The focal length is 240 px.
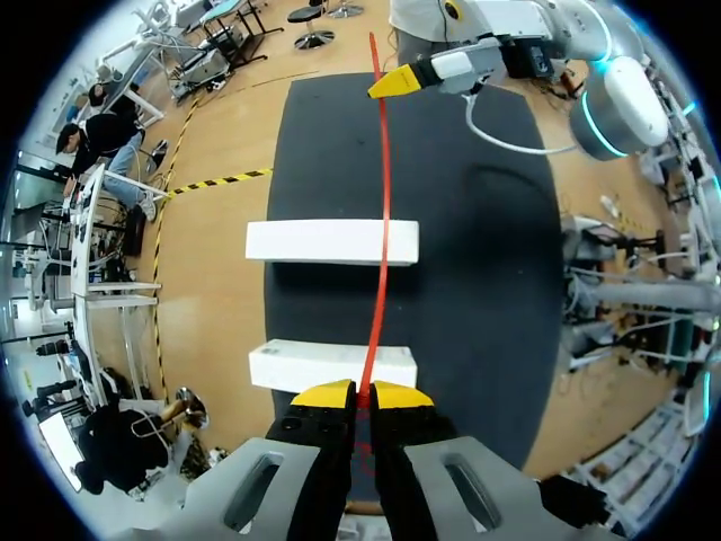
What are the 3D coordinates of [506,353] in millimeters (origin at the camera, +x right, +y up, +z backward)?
(305, -162, -437)

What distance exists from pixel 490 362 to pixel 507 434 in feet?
0.759

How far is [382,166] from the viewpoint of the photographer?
46.1 centimetres

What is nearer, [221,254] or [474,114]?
[474,114]

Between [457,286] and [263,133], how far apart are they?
5.159 feet

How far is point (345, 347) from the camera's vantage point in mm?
438

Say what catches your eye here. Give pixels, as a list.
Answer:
- tape (385, 225)

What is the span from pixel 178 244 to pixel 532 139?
6.584ft

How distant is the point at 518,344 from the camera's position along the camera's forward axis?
0.435 metres

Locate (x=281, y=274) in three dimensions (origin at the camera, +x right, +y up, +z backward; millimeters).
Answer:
(-174, 9, -470)

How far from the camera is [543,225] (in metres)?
0.435

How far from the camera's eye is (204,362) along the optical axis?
1.299m

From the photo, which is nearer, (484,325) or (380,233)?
(380,233)

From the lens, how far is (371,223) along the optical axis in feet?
1.146

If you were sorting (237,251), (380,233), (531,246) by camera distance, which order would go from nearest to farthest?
1. (380,233)
2. (531,246)
3. (237,251)

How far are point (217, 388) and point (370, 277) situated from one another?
152.5 cm

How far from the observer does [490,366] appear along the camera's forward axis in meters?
0.439

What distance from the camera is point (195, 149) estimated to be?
1335 millimetres
